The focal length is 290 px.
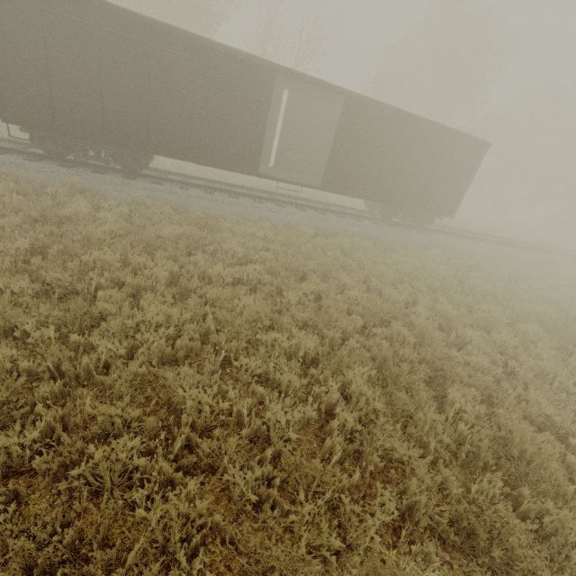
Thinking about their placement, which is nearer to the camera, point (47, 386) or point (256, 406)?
point (47, 386)

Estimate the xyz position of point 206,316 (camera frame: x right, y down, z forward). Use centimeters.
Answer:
(-163, 57, 575)

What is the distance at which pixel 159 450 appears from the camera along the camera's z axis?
9.93 feet

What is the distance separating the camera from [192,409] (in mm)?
3459

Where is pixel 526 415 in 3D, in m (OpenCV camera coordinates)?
(4.33, 2.32, 5.24)

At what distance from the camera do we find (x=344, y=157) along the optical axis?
39.4 feet

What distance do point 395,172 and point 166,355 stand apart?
41.2ft

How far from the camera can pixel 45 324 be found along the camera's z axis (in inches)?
169

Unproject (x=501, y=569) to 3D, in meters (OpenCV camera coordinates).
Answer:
(2.25, 2.96, 3.03)

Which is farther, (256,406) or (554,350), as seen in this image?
(554,350)

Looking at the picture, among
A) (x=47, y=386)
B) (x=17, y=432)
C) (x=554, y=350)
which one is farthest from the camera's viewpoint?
(x=554, y=350)

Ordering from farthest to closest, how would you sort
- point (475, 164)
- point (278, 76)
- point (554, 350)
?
1. point (475, 164)
2. point (278, 76)
3. point (554, 350)

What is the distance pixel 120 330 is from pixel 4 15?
388 inches

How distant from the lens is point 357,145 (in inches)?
469

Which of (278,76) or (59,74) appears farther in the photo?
(278,76)

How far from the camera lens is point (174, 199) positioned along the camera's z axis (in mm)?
10547

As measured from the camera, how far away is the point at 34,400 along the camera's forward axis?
333 centimetres

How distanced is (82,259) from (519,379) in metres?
9.28

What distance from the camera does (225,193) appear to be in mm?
12375

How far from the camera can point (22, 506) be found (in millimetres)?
2672
